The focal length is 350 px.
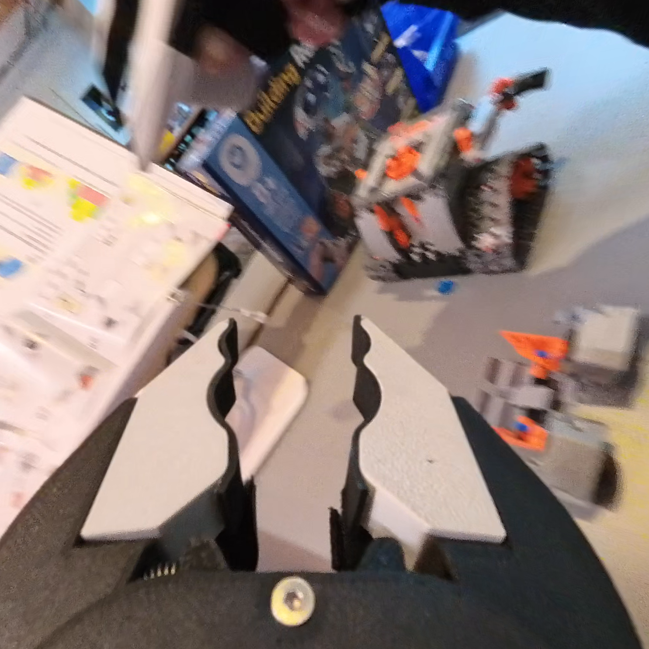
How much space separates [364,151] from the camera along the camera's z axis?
49.9 cm

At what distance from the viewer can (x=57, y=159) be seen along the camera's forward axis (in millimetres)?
388

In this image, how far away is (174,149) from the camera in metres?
4.181

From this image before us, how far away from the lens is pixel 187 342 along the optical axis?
0.715 metres

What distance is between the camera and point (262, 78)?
38.6 cm

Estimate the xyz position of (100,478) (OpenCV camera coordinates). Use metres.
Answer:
(-0.045, 0.031, 0.064)

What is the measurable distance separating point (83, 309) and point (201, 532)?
0.350 meters

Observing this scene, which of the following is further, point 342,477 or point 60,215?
point 60,215

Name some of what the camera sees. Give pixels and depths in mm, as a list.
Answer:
- dark blue box (308, 164): 441 mm
- printed instruction sheet (26, 300): 338 mm

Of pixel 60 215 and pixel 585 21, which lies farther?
pixel 60 215

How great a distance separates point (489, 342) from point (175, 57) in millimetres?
288

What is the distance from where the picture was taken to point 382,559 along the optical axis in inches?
2.14

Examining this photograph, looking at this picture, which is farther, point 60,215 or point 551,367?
point 60,215

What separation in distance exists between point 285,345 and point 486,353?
26.2 cm

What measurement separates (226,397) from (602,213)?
1.167 ft

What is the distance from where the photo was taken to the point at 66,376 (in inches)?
12.23

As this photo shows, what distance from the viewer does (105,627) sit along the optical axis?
0.040 m

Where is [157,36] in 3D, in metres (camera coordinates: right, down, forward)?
(-0.070, -0.116, 0.151)
